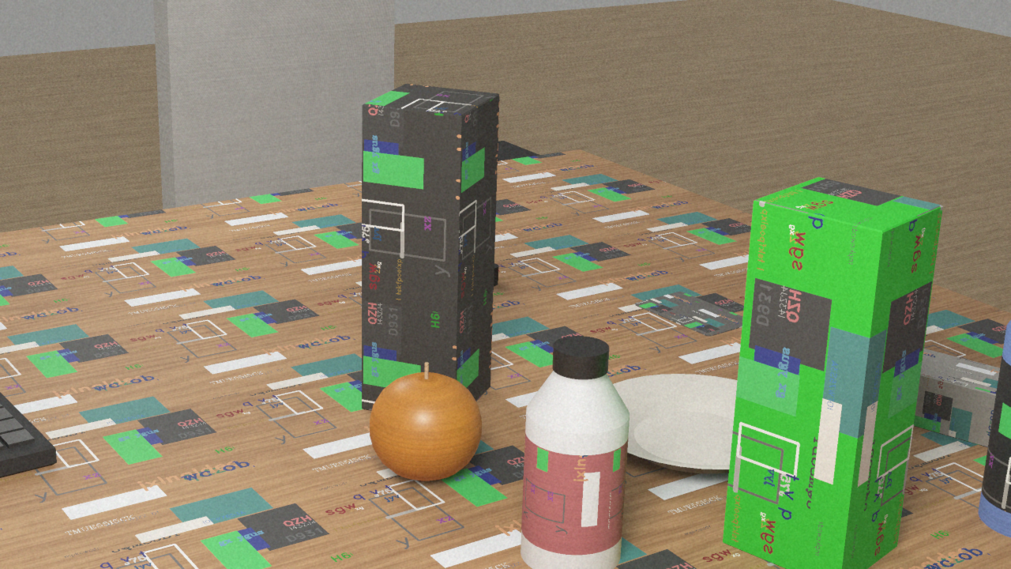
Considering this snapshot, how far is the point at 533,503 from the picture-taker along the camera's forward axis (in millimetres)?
823

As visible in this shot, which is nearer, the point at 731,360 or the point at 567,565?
the point at 567,565

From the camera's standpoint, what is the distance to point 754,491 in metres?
0.844

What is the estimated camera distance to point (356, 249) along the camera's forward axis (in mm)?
1346

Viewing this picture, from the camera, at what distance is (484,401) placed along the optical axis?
104.5 centimetres

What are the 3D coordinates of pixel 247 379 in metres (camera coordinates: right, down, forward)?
(-0.181, 0.067, 1.067)

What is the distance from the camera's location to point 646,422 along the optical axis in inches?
39.81

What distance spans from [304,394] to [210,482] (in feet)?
0.459

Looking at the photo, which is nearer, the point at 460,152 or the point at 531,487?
the point at 531,487

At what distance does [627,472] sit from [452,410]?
12.5 centimetres

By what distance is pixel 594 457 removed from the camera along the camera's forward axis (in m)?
0.802

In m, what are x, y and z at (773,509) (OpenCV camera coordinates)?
(0.148, 0.124, 0.838)

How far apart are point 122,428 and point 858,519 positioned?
1.548 ft

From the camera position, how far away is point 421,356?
99.7 cm

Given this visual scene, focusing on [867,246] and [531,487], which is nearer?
[867,246]

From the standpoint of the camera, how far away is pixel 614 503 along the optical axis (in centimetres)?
82.1

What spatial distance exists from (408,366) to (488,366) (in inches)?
2.96
